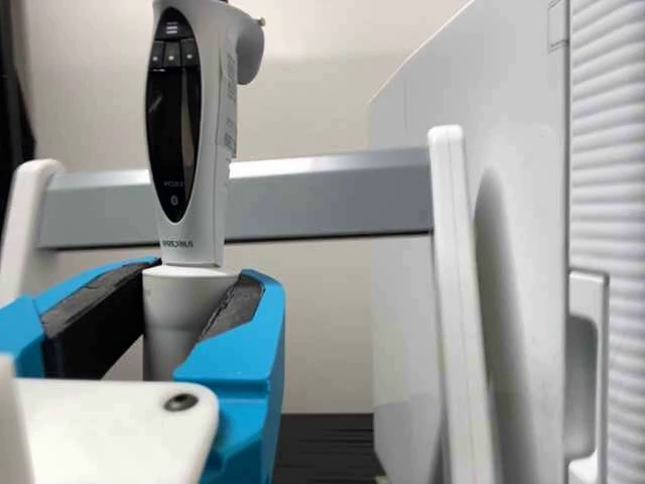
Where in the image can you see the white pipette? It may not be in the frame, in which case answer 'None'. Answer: [192, 131]
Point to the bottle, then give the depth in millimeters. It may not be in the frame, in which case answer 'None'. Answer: None
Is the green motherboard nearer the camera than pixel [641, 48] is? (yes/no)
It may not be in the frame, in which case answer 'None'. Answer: None
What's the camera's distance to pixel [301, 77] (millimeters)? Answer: 920 millimeters
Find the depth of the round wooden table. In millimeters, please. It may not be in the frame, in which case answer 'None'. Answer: None
